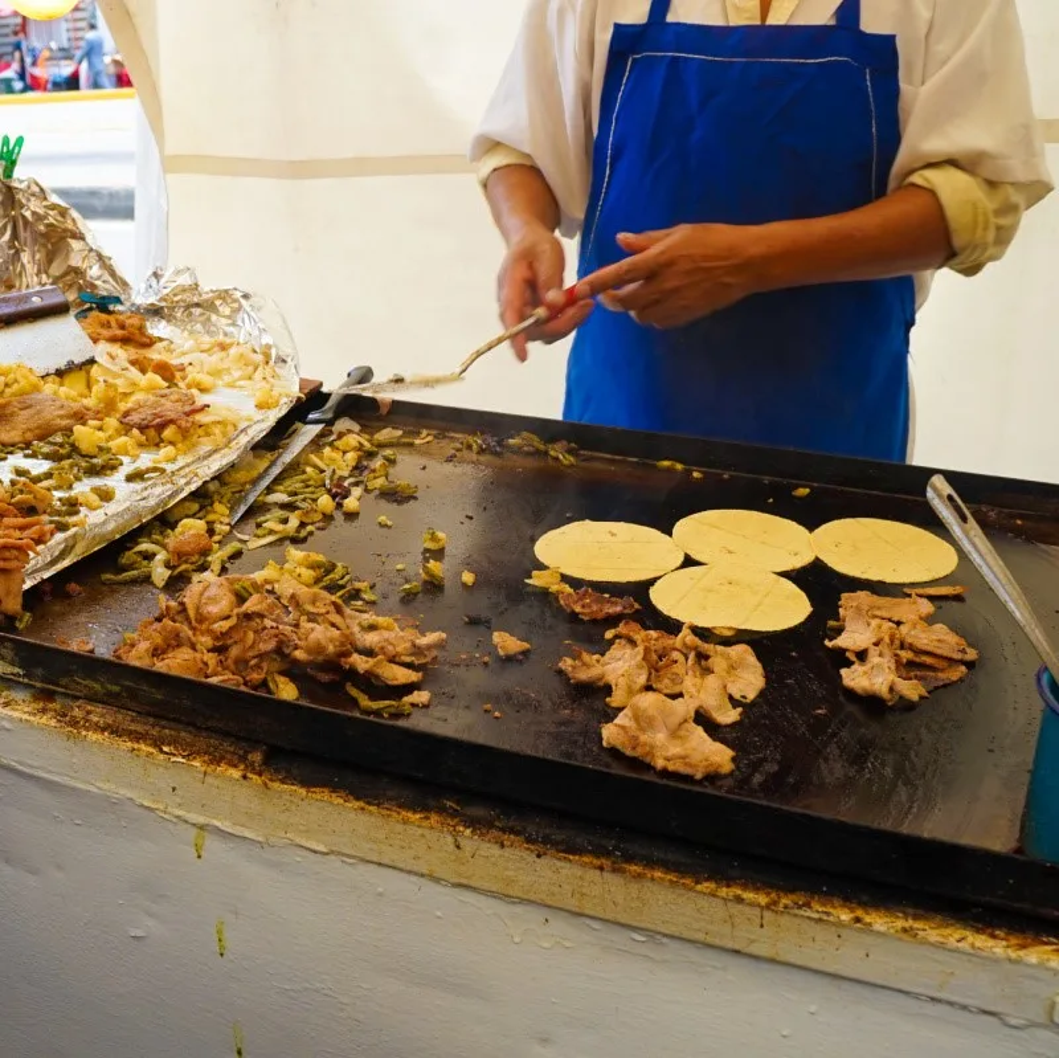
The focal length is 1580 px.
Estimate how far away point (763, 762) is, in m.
1.144
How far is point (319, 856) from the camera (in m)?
1.143
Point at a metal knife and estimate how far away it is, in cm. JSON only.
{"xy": [303, 438], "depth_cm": 162.5}
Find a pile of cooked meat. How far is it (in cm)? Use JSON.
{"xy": [276, 637], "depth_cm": 122.7}
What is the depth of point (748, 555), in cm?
141.0
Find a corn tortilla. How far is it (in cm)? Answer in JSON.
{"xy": [731, 597], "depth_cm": 134.4}
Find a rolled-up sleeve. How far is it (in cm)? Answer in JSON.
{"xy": [978, 212], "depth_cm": 151.8}
